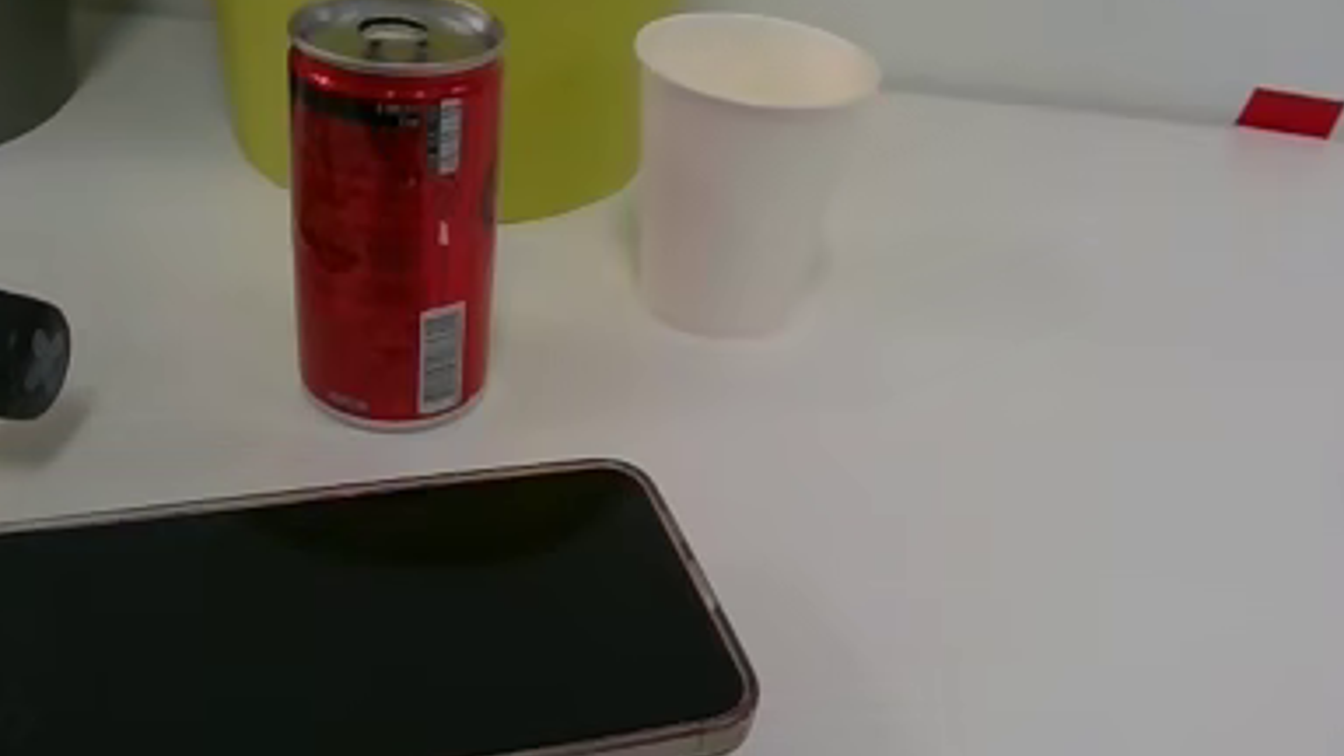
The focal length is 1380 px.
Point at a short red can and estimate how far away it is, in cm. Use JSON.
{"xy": [393, 127], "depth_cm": 32.0}
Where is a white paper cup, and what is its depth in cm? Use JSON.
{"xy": [743, 148], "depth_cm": 38.3}
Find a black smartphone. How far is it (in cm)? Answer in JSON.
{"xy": [173, 677], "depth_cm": 25.1}
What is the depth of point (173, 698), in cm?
24.7
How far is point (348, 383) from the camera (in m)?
0.367
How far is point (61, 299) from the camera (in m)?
0.412
